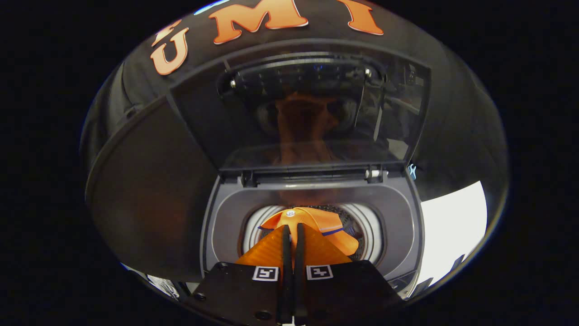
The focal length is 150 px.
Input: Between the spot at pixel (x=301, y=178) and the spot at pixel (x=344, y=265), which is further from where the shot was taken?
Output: The spot at pixel (x=301, y=178)
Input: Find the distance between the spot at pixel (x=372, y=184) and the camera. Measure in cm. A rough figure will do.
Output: ~22cm
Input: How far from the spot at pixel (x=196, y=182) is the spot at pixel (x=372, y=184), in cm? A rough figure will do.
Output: ~34cm
